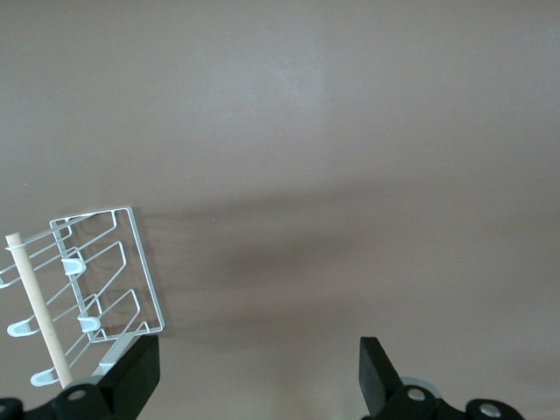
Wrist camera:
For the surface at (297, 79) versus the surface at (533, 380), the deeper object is the surface at (533, 380).
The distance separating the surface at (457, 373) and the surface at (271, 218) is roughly 18 inches.
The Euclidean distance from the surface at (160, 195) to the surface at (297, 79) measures 11 inches.
